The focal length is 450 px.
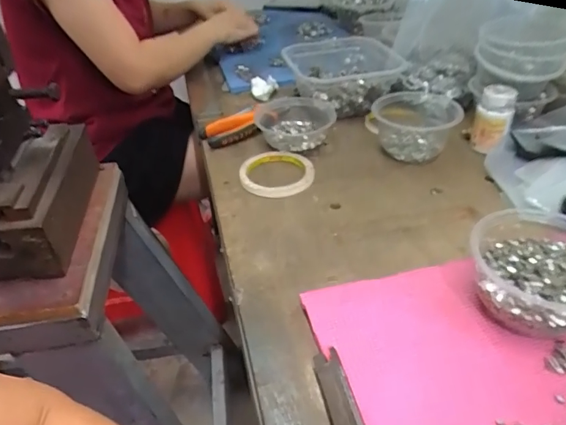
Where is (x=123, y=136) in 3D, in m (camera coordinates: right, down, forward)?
(-0.312, -0.150, 0.883)

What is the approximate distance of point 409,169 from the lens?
597 mm

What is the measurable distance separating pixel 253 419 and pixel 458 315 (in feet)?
2.592

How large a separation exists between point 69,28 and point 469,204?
2.571ft

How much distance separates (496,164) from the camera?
56.9 centimetres

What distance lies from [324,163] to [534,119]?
0.302m

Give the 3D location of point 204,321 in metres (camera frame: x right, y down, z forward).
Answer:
(-0.171, 0.236, 0.976)

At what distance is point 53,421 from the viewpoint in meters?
0.300

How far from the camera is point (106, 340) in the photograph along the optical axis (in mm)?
553

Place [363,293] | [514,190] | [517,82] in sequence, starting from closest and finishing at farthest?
[363,293] < [514,190] < [517,82]

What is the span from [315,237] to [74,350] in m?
0.320

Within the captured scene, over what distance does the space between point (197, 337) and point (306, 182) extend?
0.574 metres

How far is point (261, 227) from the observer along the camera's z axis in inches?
20.00

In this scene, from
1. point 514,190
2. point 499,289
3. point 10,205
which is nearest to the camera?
point 499,289

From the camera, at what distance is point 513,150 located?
1.992ft

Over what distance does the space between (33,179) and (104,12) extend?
431 mm

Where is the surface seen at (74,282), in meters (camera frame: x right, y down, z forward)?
(-0.240, 0.081, 0.518)

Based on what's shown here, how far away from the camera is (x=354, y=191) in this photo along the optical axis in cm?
56.0

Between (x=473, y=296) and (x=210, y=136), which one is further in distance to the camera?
(x=210, y=136)

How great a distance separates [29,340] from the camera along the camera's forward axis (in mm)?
502

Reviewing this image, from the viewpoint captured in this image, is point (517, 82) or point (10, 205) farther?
point (517, 82)

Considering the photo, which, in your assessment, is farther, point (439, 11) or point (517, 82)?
point (439, 11)

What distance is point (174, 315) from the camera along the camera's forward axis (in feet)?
3.129
